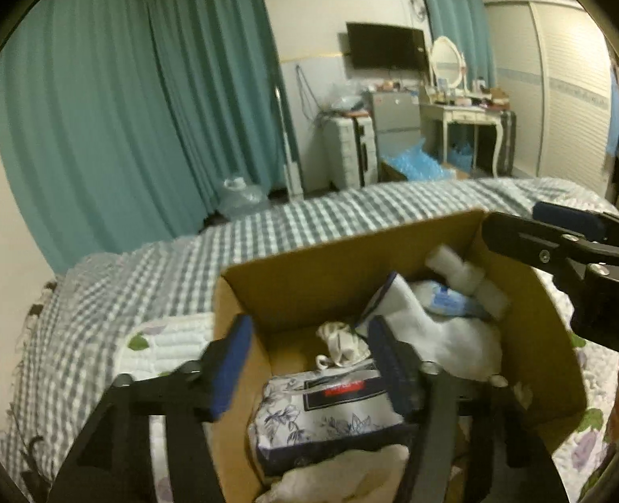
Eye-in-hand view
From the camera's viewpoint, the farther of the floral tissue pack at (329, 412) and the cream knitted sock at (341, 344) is the cream knitted sock.
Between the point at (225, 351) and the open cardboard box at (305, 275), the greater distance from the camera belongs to the open cardboard box at (305, 275).
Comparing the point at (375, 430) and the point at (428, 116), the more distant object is the point at (428, 116).
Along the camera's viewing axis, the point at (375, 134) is 151.5 cm out.
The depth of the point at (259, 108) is 168.1 cm.
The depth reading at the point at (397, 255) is 17.6 cm.
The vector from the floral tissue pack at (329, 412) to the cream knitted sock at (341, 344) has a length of 6.7 cm.
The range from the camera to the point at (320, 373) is 15.4 cm.
